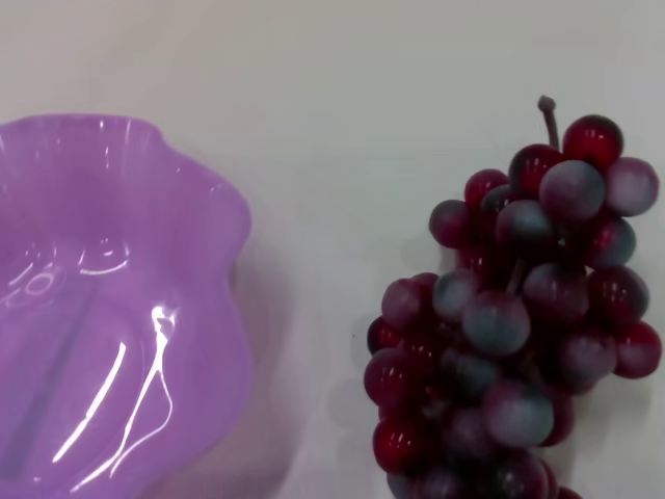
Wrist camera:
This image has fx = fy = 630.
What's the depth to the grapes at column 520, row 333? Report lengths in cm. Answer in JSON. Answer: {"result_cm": 18.0}
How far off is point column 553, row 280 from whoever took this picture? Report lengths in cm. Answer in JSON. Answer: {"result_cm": 18.9}
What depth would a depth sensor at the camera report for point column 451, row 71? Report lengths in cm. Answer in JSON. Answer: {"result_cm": 33.5}
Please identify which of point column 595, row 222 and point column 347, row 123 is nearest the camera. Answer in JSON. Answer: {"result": "point column 595, row 222"}
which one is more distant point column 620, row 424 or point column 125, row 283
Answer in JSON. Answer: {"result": "point column 125, row 283"}
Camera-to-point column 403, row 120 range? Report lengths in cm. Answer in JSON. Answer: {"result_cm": 32.2}
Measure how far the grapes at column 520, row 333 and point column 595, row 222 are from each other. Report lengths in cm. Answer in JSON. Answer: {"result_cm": 4.3}
